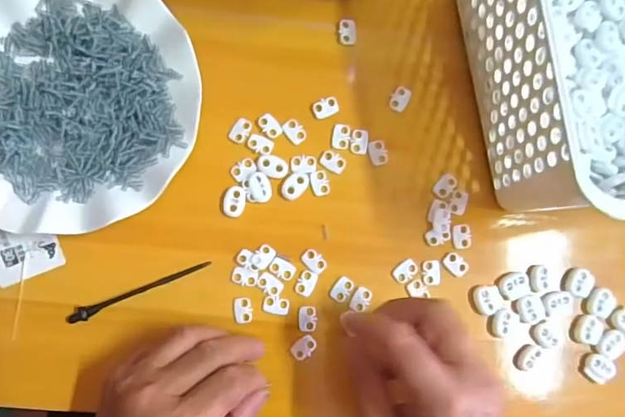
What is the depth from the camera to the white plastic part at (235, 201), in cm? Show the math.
Opposite edges: (234, 185), (234, 218)
True span across the line of sight ≈ 2.4 cm
Span in pixels = 218 - 185 = 33 px
Focal length ≈ 480 px
Distance = focal length · true span / span in pixels = 480 · 2.4 / 33 = 34.9 cm
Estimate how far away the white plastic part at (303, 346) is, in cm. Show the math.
Opposite edges: (292, 356), (315, 339)
True span across the line of sight ≈ 2.0 cm
Span in pixels = √((315 - 292)² + (356 - 339)²) = 29 px
Distance = focal length · true span / span in pixels = 480 · 2.0 / 29 = 33.1 cm
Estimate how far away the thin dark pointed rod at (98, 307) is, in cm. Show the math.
Opposite edges: (66, 316), (209, 265)
True span across the line of sight ≈ 10.8 cm
Span in pixels = √((209 - 66)² + (316 - 265)²) = 152 px
Distance = focal length · true span / span in pixels = 480 · 10.8 / 152 = 34.1 cm
